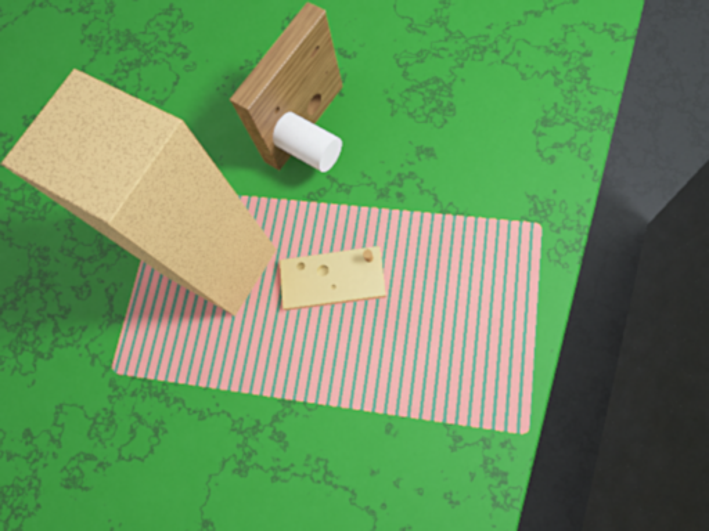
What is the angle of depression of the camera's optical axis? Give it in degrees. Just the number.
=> 71
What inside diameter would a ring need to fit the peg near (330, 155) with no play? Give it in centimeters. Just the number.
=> 4
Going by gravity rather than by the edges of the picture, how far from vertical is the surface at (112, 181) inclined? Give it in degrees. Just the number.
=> 90
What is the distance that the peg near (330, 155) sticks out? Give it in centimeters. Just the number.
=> 6
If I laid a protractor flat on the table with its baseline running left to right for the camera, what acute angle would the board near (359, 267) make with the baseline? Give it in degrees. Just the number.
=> 6
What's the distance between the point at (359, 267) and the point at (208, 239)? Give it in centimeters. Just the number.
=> 17
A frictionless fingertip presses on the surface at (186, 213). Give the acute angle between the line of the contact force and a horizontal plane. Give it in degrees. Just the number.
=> 0
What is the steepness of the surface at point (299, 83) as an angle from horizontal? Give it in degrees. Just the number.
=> 90
